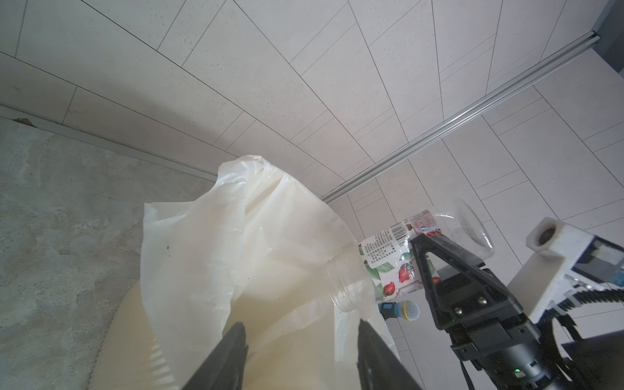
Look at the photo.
How far should you strafe to line up with the labelled jar at 395,259?
1. left: 10.9 centimeters
2. right: 10.9 centimeters
2
Distance the end effector must still advance to draw even with the labelled jar at 395,259?
1. 13.9 centimeters
2. 6.6 centimeters
1
